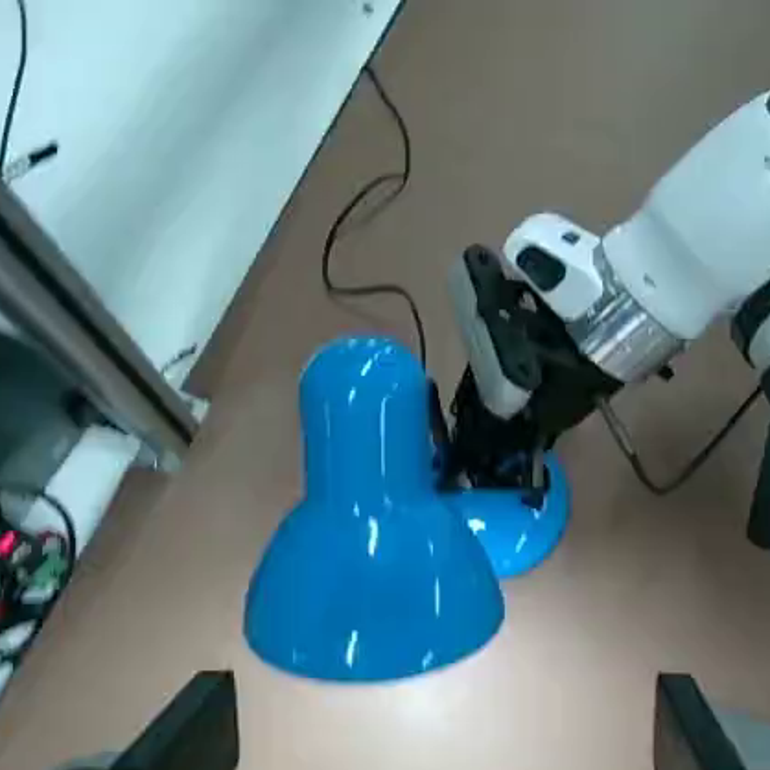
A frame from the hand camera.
Query: Depth to the blue cone lampshade at (371, 535), please. Give it in metres.
Result: around 0.290 m
Query: Identify whether the blue cone lampshade at (371, 535) is left or right of the gripper in the image.
Result: left
